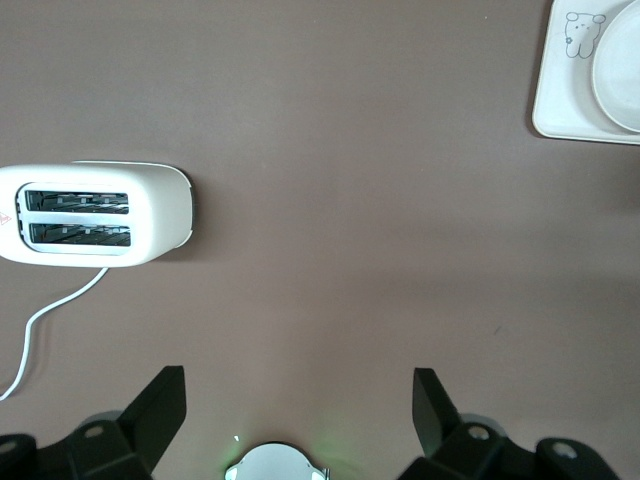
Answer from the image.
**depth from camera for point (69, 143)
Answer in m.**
Approx. 0.617 meters

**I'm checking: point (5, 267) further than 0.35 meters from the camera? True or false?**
True

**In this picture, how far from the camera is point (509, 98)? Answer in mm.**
Approx. 611 millimeters

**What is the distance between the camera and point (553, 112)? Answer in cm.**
Approx. 61.3 centimeters

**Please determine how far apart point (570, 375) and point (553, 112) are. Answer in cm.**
Approx. 46.9 centimeters

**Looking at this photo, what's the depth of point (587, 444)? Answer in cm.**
Approx. 73.5 centimeters

